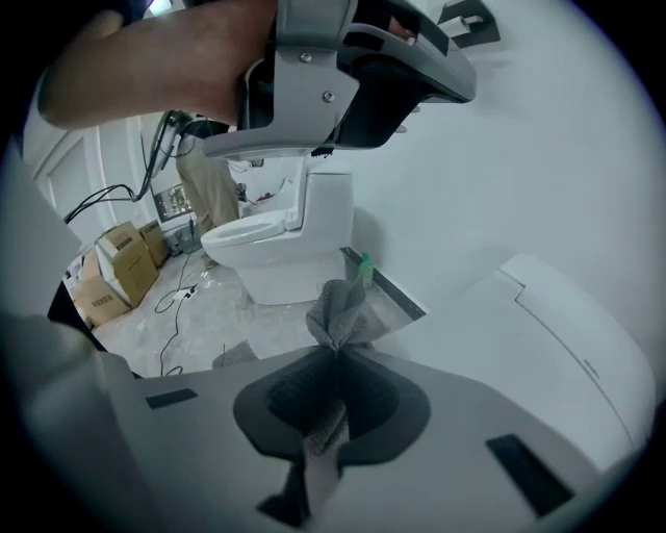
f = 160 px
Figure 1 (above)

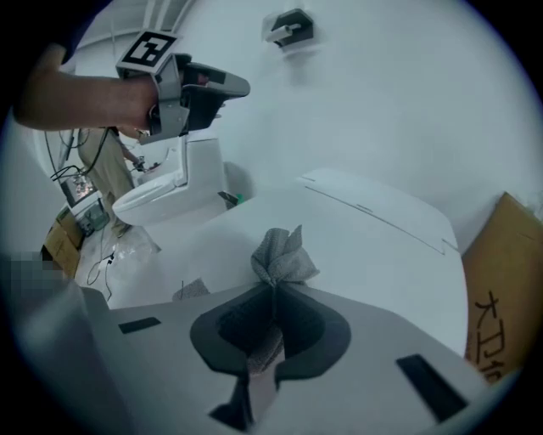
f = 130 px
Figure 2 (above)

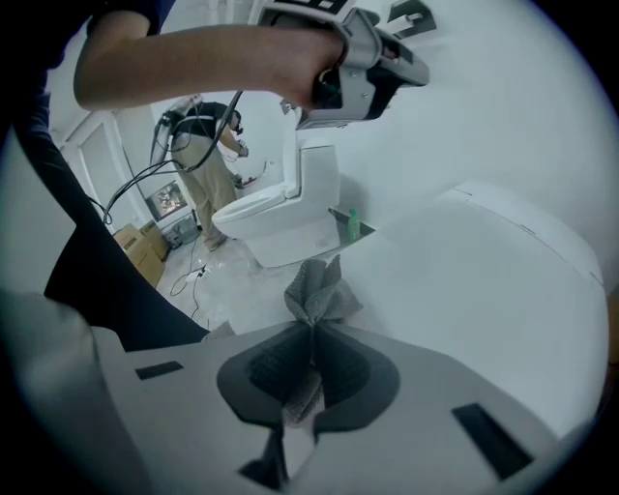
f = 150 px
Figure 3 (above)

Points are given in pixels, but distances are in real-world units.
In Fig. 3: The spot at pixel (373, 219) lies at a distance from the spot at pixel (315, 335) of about 0.944m.
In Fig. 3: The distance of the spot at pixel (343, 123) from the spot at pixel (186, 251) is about 2.311m.
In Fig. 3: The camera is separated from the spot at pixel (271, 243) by 0.894m.
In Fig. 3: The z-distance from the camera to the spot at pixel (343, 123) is 0.122m.
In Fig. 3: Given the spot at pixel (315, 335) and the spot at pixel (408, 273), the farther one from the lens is the spot at pixel (408, 273).
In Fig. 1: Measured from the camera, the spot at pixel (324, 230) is 0.663m away.
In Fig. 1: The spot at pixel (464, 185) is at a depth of 0.364m.
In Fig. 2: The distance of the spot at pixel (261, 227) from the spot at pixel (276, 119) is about 0.630m.
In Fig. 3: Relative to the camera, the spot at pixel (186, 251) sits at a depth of 1.642m.
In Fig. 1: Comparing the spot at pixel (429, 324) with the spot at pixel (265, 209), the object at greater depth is the spot at pixel (265, 209).
